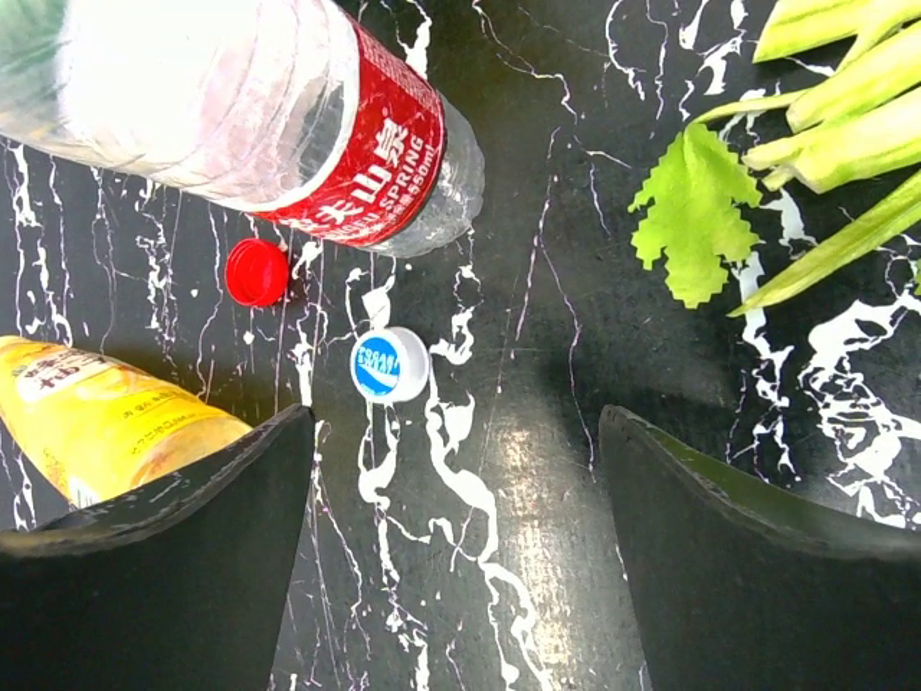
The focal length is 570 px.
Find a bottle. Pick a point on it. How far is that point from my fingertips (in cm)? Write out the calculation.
Where the fingertips would meet: at (459, 425), depth ≈ 14.9 cm
Bottle: at (104, 428), depth ≈ 23.3 cm
Ahead = object depth − fingertip depth = 23.3 − 14.9 = 8.4 cm
Right of the fingertips ≈ -14.9 cm
Down from the fingertips ≈ 1.3 cm
Total distance = √(ahead² + right² + down²) = √(8.4² + (-14.9)² + 1.3²) = 17.2 cm
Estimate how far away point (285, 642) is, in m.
0.267
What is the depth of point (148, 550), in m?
0.071
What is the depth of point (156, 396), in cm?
24.8
